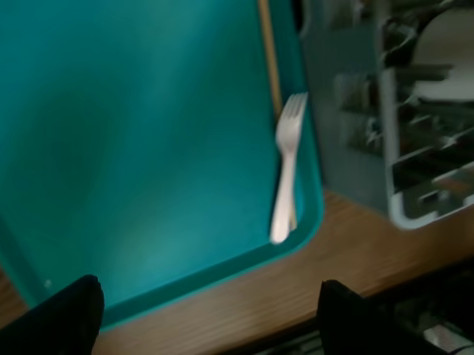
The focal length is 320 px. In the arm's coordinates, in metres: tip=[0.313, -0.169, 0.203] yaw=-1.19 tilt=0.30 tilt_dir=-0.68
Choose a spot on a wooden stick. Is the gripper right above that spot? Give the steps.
Wooden stick: at (268, 29)
Where the gripper would land: (150, 146)
Offset right in the image: about 0.103 m
Offset up in the image: about 0.099 m
Image right, in the arm's axes = (cos(yaw), sin(yaw)) = (cos(-1.19), sin(-1.19)) = (0.372, -0.928)
Image up, in the arm's axes = (-sin(yaw), cos(yaw)) = (0.928, 0.372)
Move = offset right * image right + offset up * image up = 0.103 * (0.372, -0.928) + 0.099 * (0.928, 0.372) = (0.130, -0.059) m
Target = tip + move = (0.313, -0.169) + (0.130, -0.059) = (0.443, -0.228) m
Distance to move = sqrt(0.130^2 + (-0.059)^2) = 0.143 m
Lined up (within 0.02 m)? 0.143 >= 0.02, so no
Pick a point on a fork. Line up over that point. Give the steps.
Fork: at (290, 121)
Where the gripper would land: (150, 146)
Offset right in the image: about 0.125 m
Offset up in the image: about 0.021 m
Image right, in the arm's axes = (cos(yaw), sin(yaw)) = (cos(-1.19), sin(-1.19)) = (0.372, -0.928)
Image up, in the arm's axes = (-sin(yaw), cos(yaw)) = (0.928, 0.372)
Move = offset right * image right + offset up * image up = 0.125 * (0.372, -0.928) + 0.021 * (0.928, 0.372) = (0.066, -0.108) m
Target = tip + move = (0.313, -0.169) + (0.066, -0.108) = (0.379, -0.277) m
Distance to move = sqrt(0.066^2 + (-0.108)^2) = 0.127 m
Lined up before moving (within 0.02 m)? 0.127 >= 0.02, so no
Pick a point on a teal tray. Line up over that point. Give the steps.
Teal tray: at (84, 105)
Where the gripper would land: (150, 146)
Offset right in the image: about -0.052 m
Offset up in the image: about 0.037 m
Image right, in the arm's axes = (cos(yaw), sin(yaw)) = (cos(-1.19), sin(-1.19)) = (0.372, -0.928)
Image up, in the arm's axes = (-sin(yaw), cos(yaw)) = (0.928, 0.372)
Move = offset right * image right + offset up * image up = -0.052 * (0.372, -0.928) + 0.037 * (0.928, 0.372) = (0.015, 0.062) m
Target = tip + move = (0.313, -0.169) + (0.015, 0.062) = (0.328, -0.107) m
Distance to move = sqrt(0.015^2 + 0.062^2) = 0.064 m
Lined up before moving (within 0.02 m)? 0.064 >= 0.02, so no
